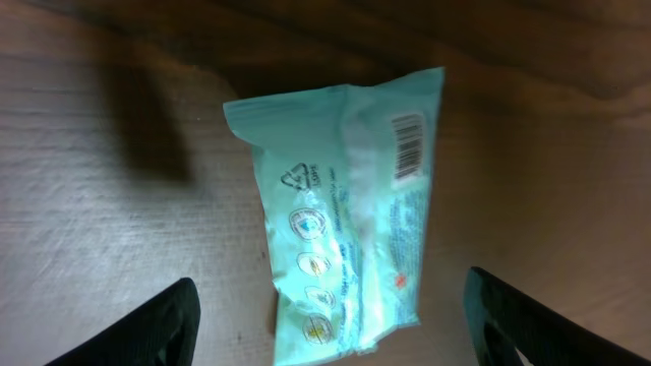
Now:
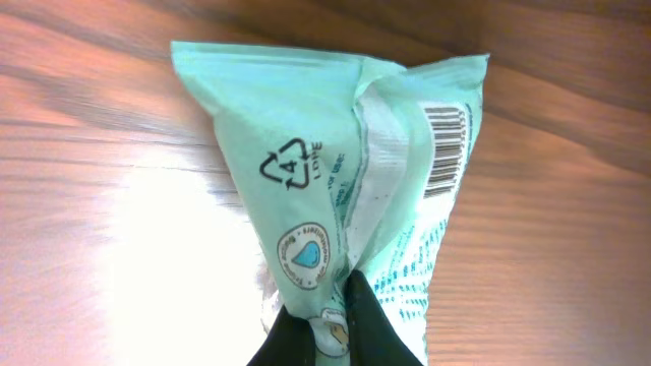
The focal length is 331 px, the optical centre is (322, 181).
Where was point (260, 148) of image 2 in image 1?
moved
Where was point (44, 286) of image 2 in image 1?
out of view
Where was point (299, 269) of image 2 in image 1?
moved
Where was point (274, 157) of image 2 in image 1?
moved
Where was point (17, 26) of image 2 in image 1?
out of view
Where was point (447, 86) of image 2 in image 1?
moved
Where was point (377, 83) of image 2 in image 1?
moved
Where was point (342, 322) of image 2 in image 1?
moved
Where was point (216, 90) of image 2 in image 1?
moved
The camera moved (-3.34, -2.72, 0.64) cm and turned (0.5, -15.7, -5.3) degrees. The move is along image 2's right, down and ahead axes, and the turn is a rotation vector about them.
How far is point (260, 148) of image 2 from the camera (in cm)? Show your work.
Same point in image 1: it moved, so can't triangulate
Estimated depth ≈ 7.9 cm
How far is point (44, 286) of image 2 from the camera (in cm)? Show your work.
Same point in image 1: out of view, so can't triangulate
Estimated depth ≈ 11.4 cm
